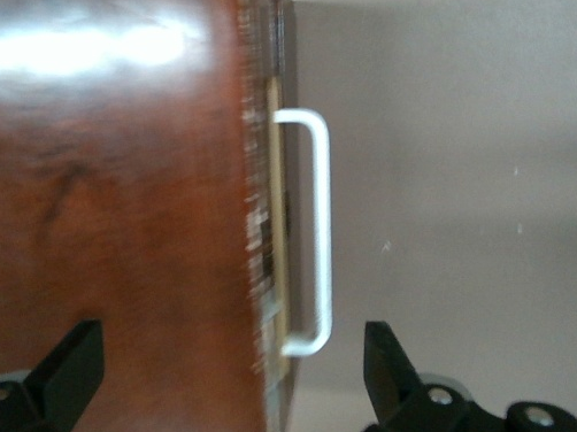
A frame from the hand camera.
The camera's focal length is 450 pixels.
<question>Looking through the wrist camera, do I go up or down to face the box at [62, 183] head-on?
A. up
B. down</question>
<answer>A</answer>
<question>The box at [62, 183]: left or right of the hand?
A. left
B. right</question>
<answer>A</answer>
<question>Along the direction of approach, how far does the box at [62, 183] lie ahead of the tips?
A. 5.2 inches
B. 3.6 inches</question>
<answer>B</answer>
